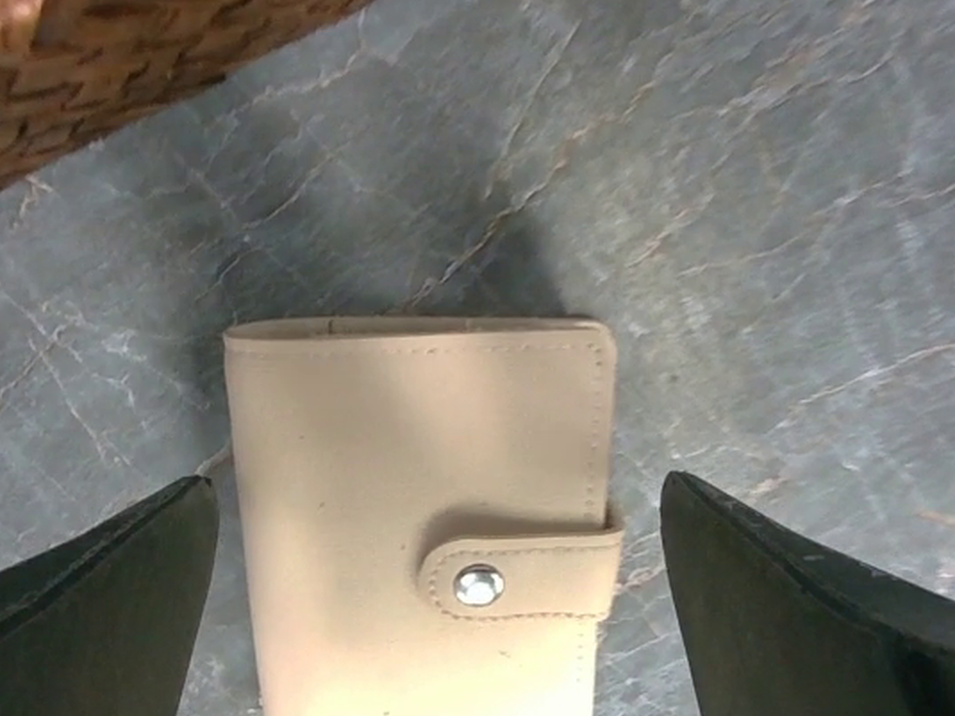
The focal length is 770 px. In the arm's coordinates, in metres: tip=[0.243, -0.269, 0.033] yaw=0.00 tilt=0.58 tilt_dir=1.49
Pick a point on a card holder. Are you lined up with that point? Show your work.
Card holder: pixel (425, 424)
Where the gripper would land: (436, 491)
Offset right in the picture ≈ -0.001 m
Offset up in the picture ≈ 0.015 m
Picture right, in the arm's axes = (cos(yaw), sin(yaw)) = (cos(0.00), sin(0.00)) = (1.000, 0.000)
Picture up, in the arm's axes = (-sin(yaw), cos(yaw)) = (0.000, 1.000)
Move = offset right · picture right + offset up · picture up = -0.001 · (1.000, 0.000) + 0.015 · (0.000, 1.000) = (-0.001, 0.015) m
New position = tip + move = (0.243, -0.269) + (-0.001, 0.015) = (0.242, -0.254) m
Length of the move = √((-0.001)² + 0.015²) = 0.015 m
Lined up (within 0.02 m)? 0.015 < 0.02, so yes
